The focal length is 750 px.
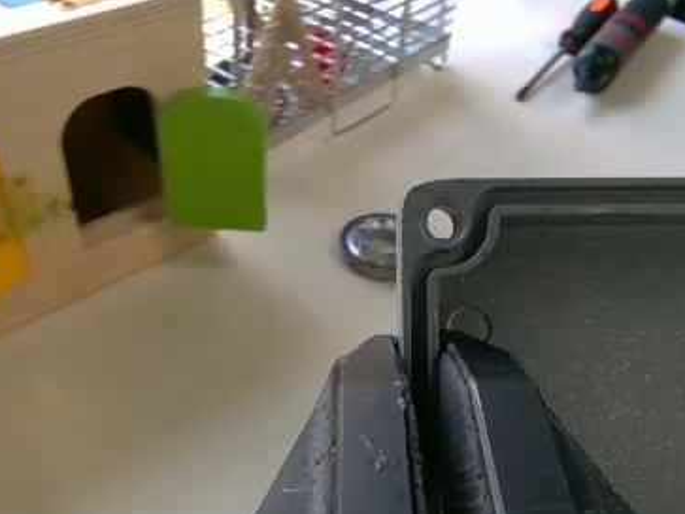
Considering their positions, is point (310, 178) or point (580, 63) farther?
point (580, 63)

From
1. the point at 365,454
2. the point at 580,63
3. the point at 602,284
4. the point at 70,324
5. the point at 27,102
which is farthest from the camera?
the point at 580,63

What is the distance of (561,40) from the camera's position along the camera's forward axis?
0.56 meters

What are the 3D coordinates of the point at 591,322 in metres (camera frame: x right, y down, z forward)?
(0.036, 0.010, 0.108)

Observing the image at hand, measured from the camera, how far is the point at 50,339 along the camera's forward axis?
0.32m

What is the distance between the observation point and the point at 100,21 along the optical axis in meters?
0.28

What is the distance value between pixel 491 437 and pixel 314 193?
14.09 inches

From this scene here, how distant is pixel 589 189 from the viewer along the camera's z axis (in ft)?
0.32

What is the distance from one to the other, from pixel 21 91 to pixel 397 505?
0.811ft

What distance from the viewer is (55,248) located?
313 millimetres

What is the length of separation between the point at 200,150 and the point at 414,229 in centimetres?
24.7

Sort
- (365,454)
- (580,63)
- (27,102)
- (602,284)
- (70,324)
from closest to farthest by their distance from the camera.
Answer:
(365,454) → (602,284) → (27,102) → (70,324) → (580,63)

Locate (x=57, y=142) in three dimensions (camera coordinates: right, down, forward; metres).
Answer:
(-0.110, -0.044, 0.289)

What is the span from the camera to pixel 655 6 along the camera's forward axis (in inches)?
22.56

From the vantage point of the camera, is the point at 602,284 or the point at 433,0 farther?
the point at 433,0

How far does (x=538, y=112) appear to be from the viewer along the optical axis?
0.51 m

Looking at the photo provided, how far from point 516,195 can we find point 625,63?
1.614 ft

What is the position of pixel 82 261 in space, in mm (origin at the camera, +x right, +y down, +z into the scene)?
(-115, 2, 328)

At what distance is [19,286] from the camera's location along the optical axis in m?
0.31

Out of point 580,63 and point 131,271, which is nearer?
point 131,271

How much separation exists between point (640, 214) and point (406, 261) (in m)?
0.03

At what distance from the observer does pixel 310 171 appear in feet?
1.44

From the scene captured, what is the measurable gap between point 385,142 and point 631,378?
1.209 ft
